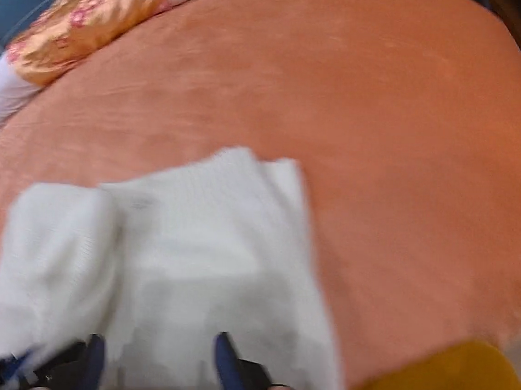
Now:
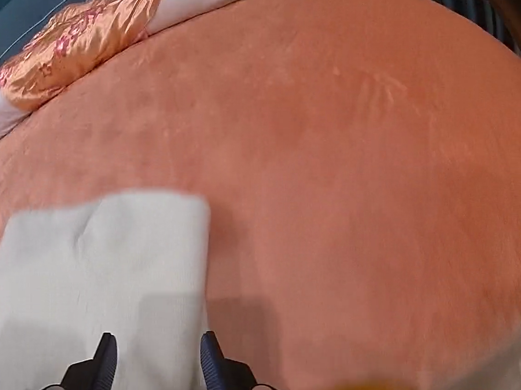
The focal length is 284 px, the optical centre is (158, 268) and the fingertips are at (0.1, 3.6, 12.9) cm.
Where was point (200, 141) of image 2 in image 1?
[267, 96]
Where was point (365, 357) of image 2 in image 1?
[467, 318]
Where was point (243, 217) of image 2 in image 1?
[339, 172]
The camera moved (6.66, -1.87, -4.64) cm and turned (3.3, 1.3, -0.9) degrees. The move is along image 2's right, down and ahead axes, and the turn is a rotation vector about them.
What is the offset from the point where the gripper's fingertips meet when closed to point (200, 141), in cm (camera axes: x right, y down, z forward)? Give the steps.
Same point in image 1: (267, 96)
Lens distortion: too large to triangulate
Depth by eye: about 31.1 cm
Right of the camera: about 4.9 cm
Down from the camera: about -15.2 cm
From the fingertips = (right, down, depth) - fingertips = (4.9, -15.2, 31.1) - (0.1, 3.6, 12.9) = (4.8, -18.8, 18.2) cm
Would the fingertips close on that exact spot? no
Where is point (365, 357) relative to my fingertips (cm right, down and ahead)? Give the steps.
Same point in image 1: (467, 318)
Lens distortion: too large to triangulate
Depth by eye: about 15.0 cm
Right of the camera: about 14.3 cm
Down from the camera: about 6.1 cm
From the fingertips = (right, down, depth) - fingertips = (14.3, 6.1, 15.0) - (0.1, 3.6, 12.9) = (14.2, 2.5, 2.1) cm
Would the fingertips close on that exact spot? no
